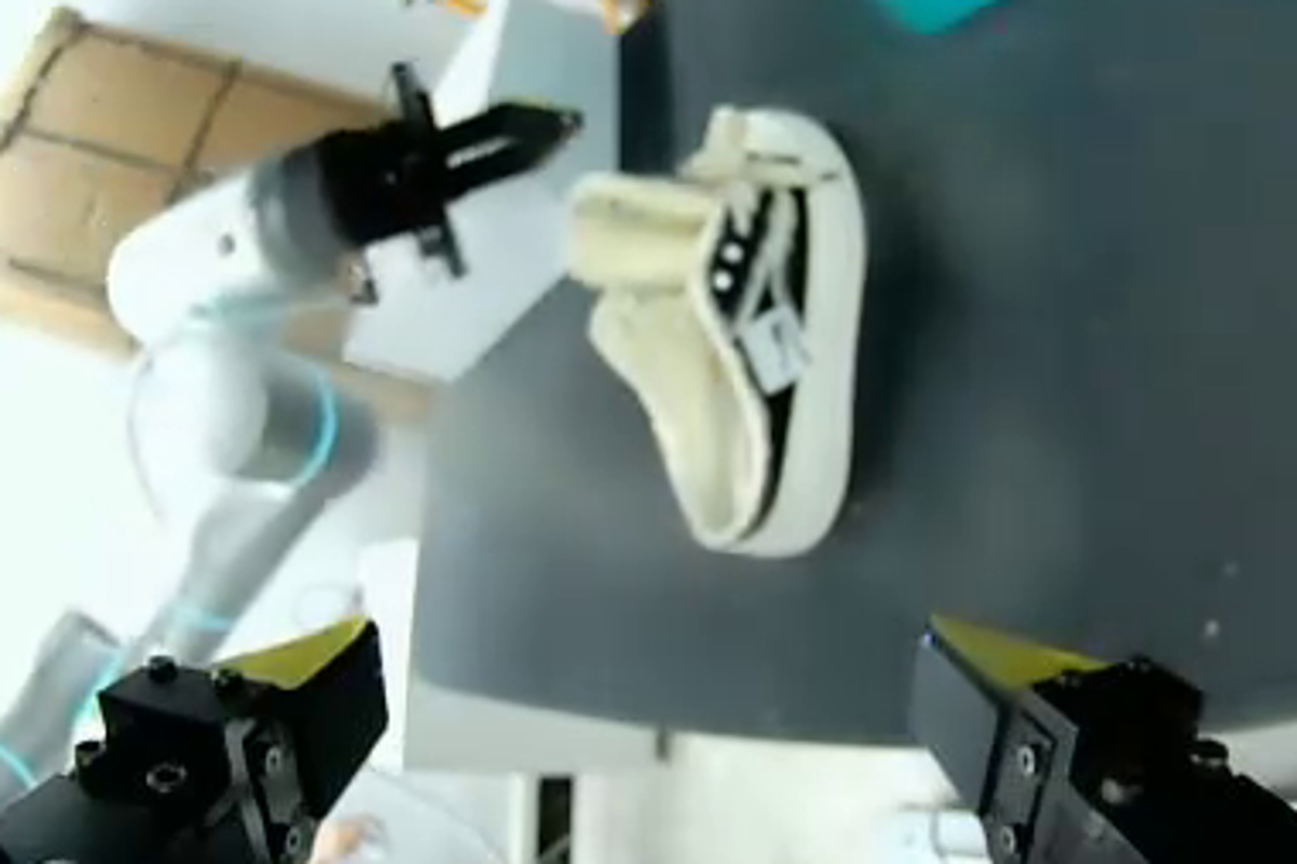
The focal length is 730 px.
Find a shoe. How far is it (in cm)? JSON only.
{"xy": [738, 339], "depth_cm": 33.4}
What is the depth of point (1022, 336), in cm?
28.5
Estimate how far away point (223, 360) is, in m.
0.40
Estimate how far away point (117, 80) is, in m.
1.34
